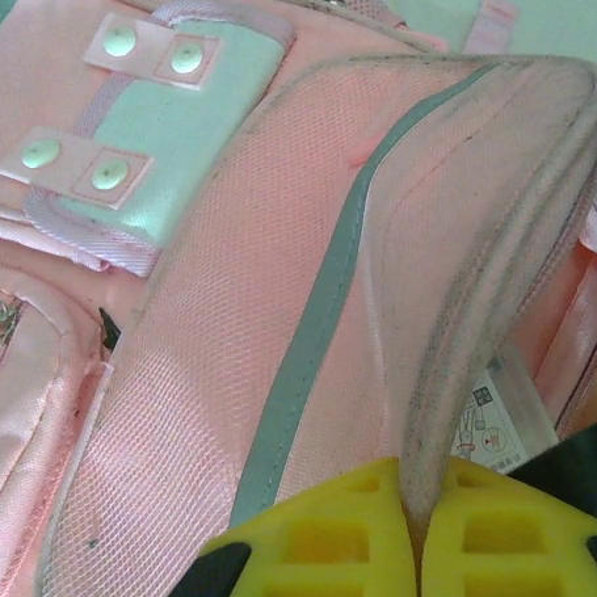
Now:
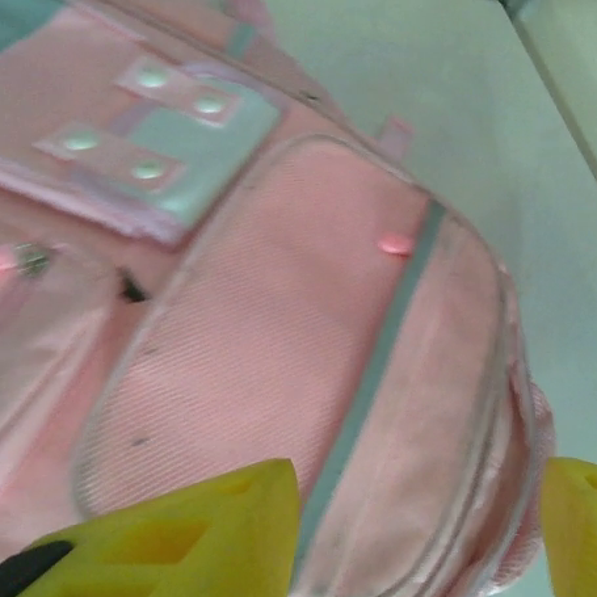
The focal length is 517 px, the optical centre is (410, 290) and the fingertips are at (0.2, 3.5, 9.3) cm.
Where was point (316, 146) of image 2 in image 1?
[308, 82]
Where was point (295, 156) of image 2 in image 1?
[280, 106]
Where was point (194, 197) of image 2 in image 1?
[167, 200]
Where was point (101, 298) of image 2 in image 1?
[62, 364]
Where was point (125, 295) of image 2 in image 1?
[104, 347]
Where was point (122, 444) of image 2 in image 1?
[86, 543]
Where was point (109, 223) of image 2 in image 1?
[74, 259]
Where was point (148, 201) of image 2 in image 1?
[112, 220]
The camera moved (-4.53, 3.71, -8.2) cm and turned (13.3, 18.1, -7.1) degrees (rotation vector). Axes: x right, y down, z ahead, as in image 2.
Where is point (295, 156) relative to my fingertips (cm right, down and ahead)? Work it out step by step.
Match in image 1: (280, 106)
Lens distortion: small
Corrected for the turn = (280, 106) rotated by (-13.3, -18.1, 7.1) degrees = (119, 193)
Parallax in x = 119 − 295 = -176 px
Pixels from centre = 119 − 410 = -291 px
Depth = (focal length × move right − pixels from centre × move ahead) / parallax = (517 × (-4.53) − (-291) × (-8.2)) / (-176) = (-2342.01 − 2386.2) / (-176) = -4728.21 / (-176) = 26.9 cm
Right of the camera = (x − centre x) × depth / focal length = (295 − 410) × 26.9 / 517 = -6.0 cm
Down from the camera = (y − centre y) × depth / focal length = (156 − 290) × 26.9 / 517 = -7.0 cm
From the fingertips = (right, down, depth) − fingertips = (-6.0, -7.0, 26.9) − (0.2, 3.5, 9.3) = (-6.2, -10.5, 17.6) cm
Between the fingers? no
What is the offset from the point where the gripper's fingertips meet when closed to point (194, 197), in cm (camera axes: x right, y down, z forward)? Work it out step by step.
Match in image 1: (167, 200)
Lens distortion: small
Corrected for the turn = (167, 200) rotated by (-13.3, -18.1, 7.1) degrees = (-58, 268)
Parallax in x = -58 − 194 = -252 px
Pixels from centre = -58 − 410 = -468 px
Depth = (focal length × move right − pixels from centre × move ahead) / parallax = (517 × (-4.53) − (-468) × (-8.2)) / (-252) = (-2342.01 − 3837.6) / (-252) = -6179.61 / (-252) = 24.5 cm
Right of the camera = (x − centre x) × depth / focal length = (194 − 410) × 24.5 / 517 = -10.2 cm
Down from the camera = (y − centre y) × depth / focal length = (197 − 290) × 24.5 / 517 = -4.4 cm
From the fingertips = (right, down, depth) − fingertips = (-10.2, -4.4, 24.5) − (0.2, 3.5, 9.3) = (-10.4, -7.9, 15.2) cm
Between the fingers? no
